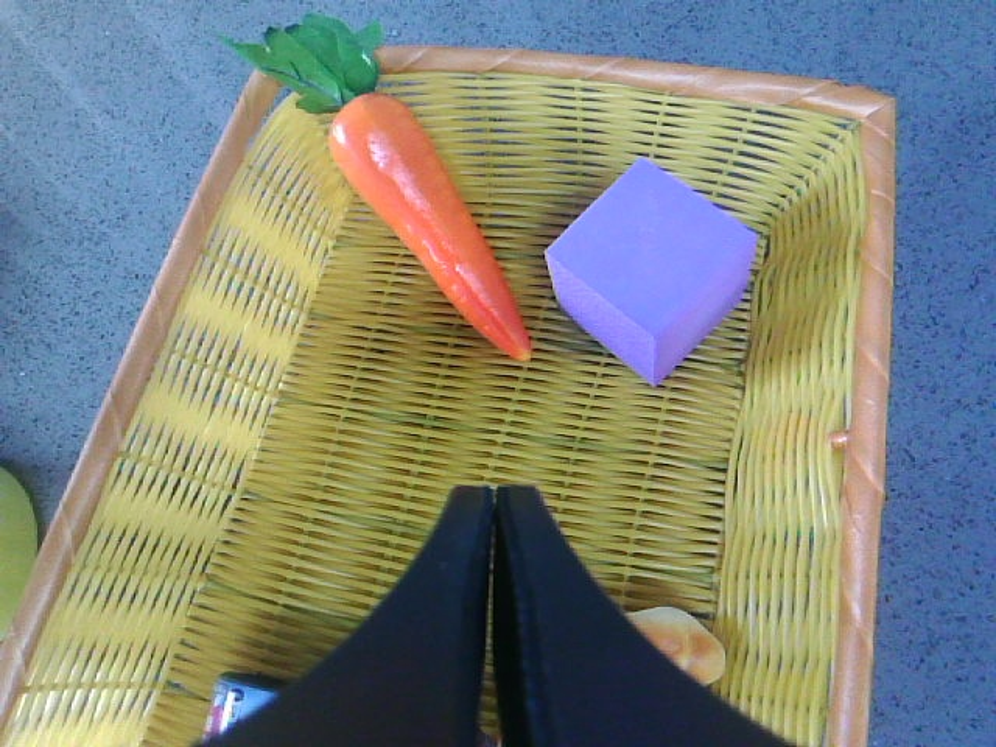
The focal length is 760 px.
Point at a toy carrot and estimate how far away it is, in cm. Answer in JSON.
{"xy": [382, 148], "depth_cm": 34.0}
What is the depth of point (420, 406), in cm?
36.2
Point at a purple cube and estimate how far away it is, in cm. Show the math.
Location: (651, 265)
Edges: (588, 331), (714, 205)
Span in pixels = √((714 − 588)² + (331 − 205)²) = 178 px
Actual span ≈ 7.5 cm
Distance from the camera = focal length × actual span ÷ span in pixels = 760 × 7.5 ÷ 178 = 32.0 cm
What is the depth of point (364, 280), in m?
0.387
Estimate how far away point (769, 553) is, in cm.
29.6
